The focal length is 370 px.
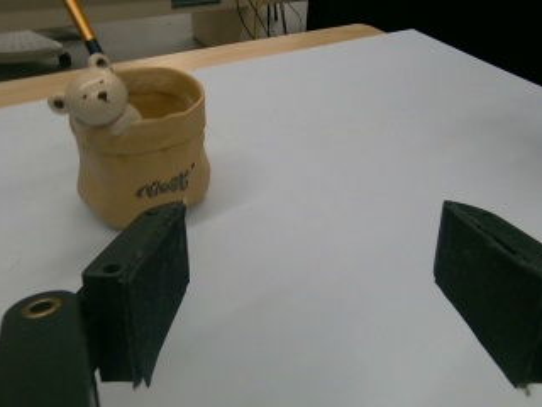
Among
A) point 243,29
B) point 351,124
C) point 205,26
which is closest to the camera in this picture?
point 351,124

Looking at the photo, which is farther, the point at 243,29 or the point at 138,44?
the point at 138,44

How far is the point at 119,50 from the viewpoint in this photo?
5.939ft

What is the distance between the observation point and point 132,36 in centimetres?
194.9

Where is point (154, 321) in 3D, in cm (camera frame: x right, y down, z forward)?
(-2.5, 2.5, 7.8)

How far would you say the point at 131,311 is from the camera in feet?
0.222

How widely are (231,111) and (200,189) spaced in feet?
0.439

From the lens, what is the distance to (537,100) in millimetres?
440

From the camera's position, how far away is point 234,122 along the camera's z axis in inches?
13.50

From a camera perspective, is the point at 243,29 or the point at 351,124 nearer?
the point at 351,124

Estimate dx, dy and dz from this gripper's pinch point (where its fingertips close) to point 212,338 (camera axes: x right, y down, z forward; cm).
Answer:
(-4.1, 6.3, 7.9)

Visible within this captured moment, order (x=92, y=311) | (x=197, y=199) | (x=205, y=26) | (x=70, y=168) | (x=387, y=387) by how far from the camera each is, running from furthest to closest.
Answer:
1. (x=205, y=26)
2. (x=70, y=168)
3. (x=197, y=199)
4. (x=387, y=387)
5. (x=92, y=311)

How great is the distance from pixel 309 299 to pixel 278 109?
21.4 centimetres

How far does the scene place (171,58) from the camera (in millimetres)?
472

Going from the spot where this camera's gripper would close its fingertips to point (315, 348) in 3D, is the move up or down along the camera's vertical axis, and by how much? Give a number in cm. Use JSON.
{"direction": "down", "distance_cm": 6.9}

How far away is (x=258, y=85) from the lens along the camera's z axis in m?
0.400

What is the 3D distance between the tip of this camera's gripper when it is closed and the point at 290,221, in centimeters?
14.6

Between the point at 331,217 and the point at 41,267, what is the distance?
18.6 cm

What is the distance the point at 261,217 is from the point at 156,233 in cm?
17.7

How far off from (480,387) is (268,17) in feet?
5.974

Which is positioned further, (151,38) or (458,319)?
(151,38)

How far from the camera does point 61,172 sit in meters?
0.273

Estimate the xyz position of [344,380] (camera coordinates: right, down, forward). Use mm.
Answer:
(37, 88, 183)

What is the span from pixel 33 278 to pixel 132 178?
80 mm

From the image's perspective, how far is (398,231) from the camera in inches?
10.30

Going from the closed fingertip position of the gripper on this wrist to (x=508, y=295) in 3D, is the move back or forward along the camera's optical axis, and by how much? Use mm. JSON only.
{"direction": "back", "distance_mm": 39}

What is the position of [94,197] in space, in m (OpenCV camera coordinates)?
(-0.107, -0.004, 0.223)
